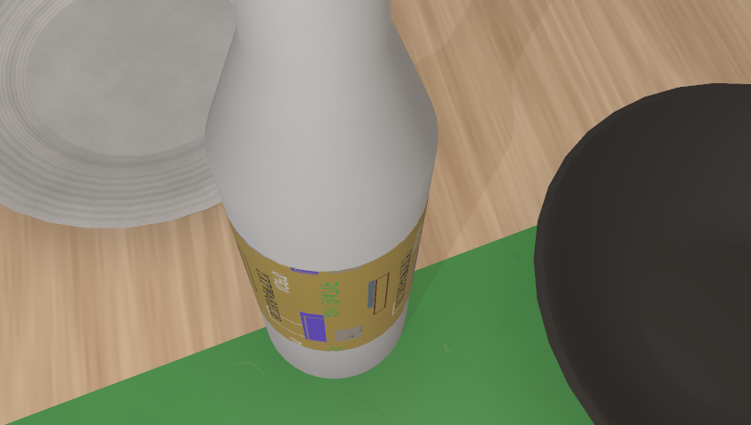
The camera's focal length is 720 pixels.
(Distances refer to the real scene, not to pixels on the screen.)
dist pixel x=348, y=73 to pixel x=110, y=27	27.1 cm
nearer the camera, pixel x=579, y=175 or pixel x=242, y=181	pixel x=242, y=181
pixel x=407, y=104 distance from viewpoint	16.3 cm
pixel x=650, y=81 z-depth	36.9 cm
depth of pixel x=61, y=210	31.2 cm
